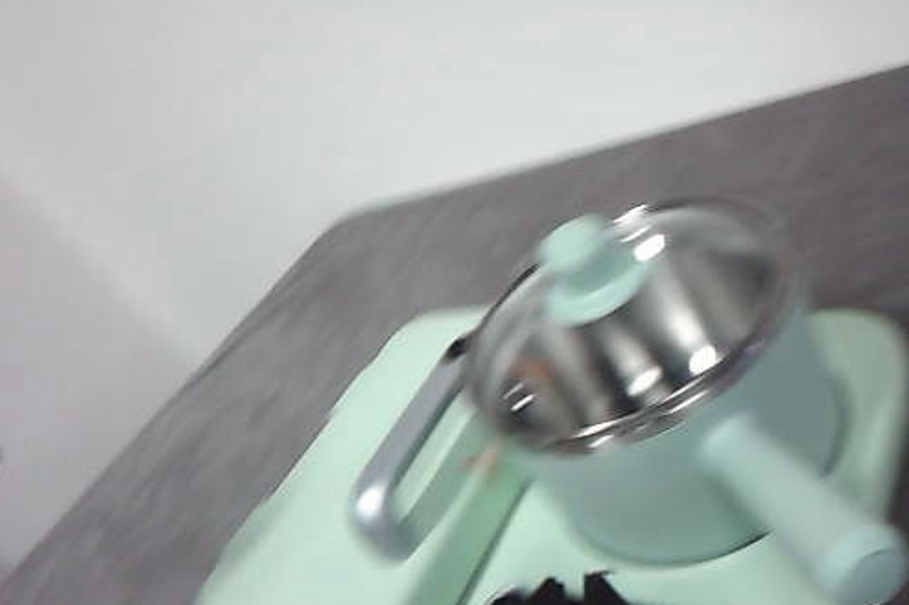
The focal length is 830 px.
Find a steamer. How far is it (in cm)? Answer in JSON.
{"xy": [703, 450], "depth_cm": 32.1}
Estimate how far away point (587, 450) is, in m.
0.325
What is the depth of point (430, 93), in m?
0.905
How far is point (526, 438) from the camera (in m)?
0.345
